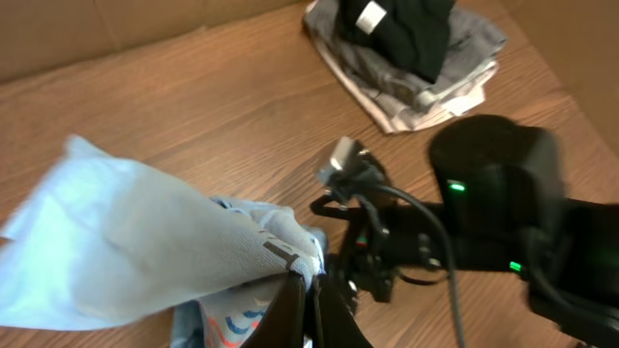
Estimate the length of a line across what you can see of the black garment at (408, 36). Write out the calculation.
Real span ≈ 16.9 cm
Endpoints: (336, 27), (448, 42)
Span in the image = √((448 - 336)² + (42 - 27)²) = 113 px
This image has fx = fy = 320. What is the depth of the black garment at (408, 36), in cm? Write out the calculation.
Distance from the camera = focal length · real span / span in the image = 320 · 16.9 / 113 = 47.9 cm
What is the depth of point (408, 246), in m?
0.25
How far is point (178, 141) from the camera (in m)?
0.43
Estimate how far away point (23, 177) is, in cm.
36.3
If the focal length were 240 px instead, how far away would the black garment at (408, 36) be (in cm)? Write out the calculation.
Distance from the camera = focal length · real span / span in the image = 240 · 16.9 / 113 = 35.9 cm
